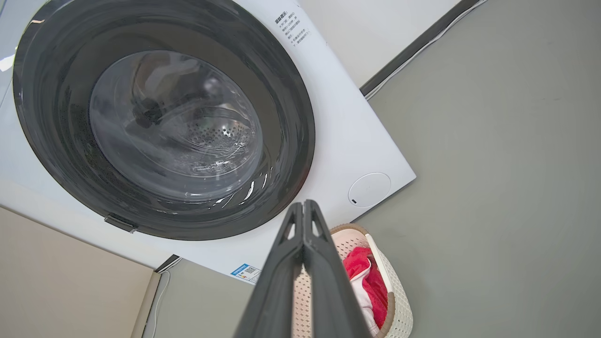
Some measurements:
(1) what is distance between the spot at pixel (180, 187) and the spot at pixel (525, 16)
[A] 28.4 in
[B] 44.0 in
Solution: B
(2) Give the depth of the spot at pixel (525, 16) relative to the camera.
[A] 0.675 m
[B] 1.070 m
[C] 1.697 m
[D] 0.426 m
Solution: A
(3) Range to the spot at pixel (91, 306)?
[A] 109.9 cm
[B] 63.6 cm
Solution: A
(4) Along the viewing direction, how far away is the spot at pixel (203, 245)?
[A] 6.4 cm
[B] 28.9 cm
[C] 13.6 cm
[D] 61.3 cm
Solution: D
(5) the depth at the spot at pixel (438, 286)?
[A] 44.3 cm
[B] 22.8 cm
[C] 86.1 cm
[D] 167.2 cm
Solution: A
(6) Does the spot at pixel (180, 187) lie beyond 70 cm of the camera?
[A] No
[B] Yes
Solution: A
